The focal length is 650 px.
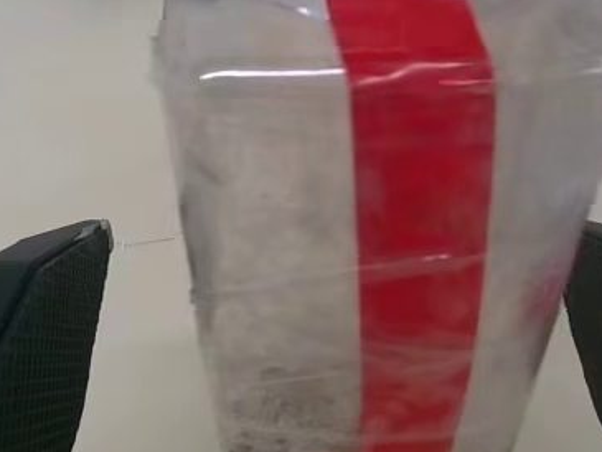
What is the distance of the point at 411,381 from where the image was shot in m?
0.076

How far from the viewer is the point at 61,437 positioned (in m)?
0.078

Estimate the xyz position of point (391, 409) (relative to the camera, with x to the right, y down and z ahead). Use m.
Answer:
(0.011, 0.022, 0.080)

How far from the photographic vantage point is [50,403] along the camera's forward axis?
7.5cm

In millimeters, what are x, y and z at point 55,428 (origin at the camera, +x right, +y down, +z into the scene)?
(-29, 24, 76)

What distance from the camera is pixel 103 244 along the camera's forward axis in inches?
3.89

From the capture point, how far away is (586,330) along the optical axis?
0.297ft

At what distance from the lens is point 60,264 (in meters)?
0.081

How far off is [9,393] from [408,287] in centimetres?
4.2

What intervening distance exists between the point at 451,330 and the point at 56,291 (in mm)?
46

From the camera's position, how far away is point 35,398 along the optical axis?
0.234 feet

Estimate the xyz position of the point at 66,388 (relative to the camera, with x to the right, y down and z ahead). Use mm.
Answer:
(-29, 20, 80)

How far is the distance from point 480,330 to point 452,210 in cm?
1.4

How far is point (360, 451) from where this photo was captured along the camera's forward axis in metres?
0.086

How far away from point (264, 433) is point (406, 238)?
3.4cm

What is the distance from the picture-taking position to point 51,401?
7.5 centimetres
